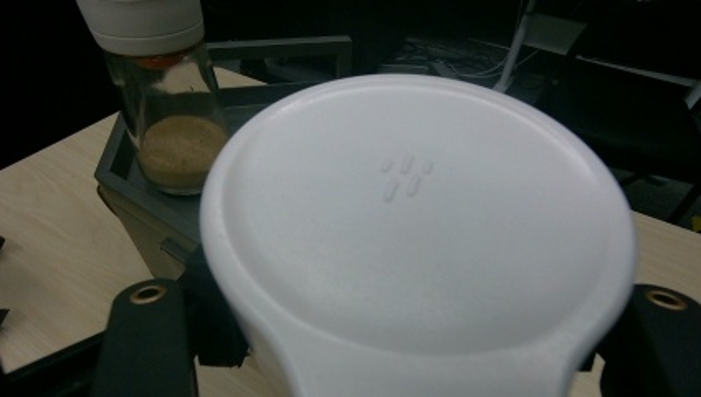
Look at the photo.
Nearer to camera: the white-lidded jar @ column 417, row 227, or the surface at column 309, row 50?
white-lidded jar @ column 417, row 227
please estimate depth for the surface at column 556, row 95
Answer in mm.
1232
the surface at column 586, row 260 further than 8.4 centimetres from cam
no
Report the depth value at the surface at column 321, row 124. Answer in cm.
9.0
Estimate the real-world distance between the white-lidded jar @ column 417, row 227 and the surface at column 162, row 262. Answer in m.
0.244
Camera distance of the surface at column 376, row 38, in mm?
2271
